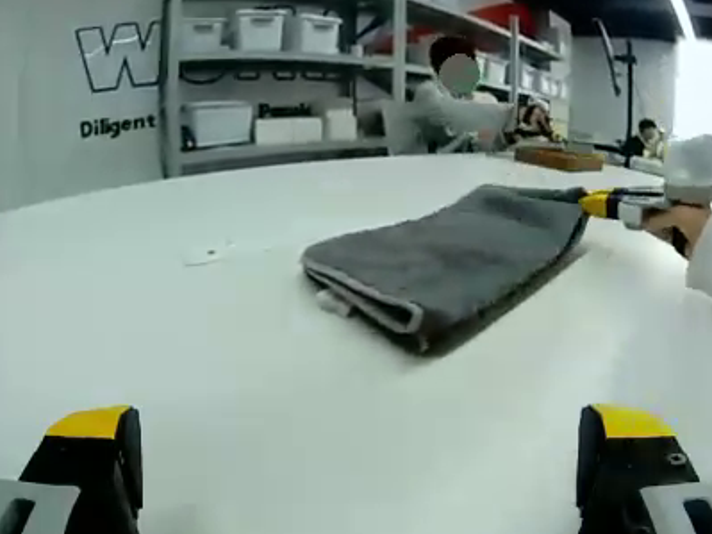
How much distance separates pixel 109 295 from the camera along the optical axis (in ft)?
0.960

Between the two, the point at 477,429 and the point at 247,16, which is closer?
the point at 477,429

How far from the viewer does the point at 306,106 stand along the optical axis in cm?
273.7

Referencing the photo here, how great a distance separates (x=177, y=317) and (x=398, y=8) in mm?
2654

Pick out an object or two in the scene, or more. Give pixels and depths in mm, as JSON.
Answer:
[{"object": "table", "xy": [314, 443], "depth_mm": 168}, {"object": "large white worktable", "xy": [314, 408], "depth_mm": 192}, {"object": "grey towel", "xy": [448, 258], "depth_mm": 315}]

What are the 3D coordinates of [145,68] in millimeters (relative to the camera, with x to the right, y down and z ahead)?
(-1391, -1278, 1955)

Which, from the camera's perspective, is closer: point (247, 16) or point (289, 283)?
point (289, 283)

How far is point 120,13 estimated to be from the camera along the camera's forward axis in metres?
1.686

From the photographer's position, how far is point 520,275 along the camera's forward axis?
296mm

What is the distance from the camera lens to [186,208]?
1.916 ft

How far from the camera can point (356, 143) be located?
249.1 cm

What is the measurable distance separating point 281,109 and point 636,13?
512.0 centimetres

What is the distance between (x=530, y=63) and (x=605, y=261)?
16.954 ft

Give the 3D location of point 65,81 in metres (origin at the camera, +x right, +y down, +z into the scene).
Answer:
(-1.849, -1.136, 1.643)

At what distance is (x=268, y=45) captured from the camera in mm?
1817

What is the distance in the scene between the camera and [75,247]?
402mm

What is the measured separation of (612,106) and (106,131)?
21.542 feet
